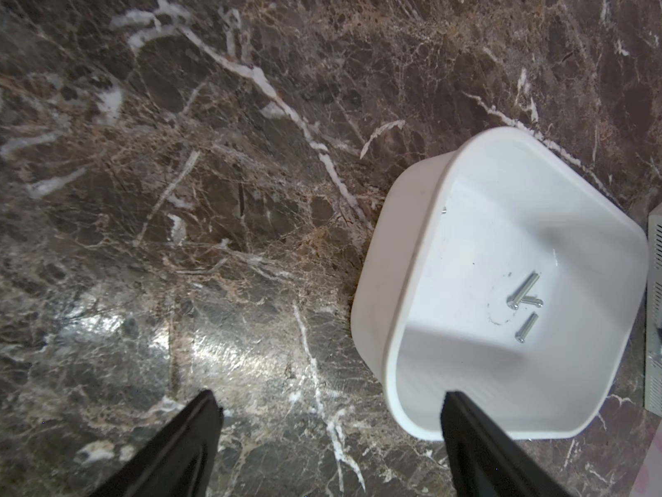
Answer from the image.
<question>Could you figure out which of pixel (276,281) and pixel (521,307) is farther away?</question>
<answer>pixel (521,307)</answer>
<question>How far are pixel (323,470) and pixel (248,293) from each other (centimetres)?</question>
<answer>14.5 cm</answer>
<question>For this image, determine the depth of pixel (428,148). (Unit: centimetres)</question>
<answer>20.1 cm</answer>
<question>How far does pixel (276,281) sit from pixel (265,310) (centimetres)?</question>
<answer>1.8 cm</answer>
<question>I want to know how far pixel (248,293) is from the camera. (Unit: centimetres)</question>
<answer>16.6 cm</answer>
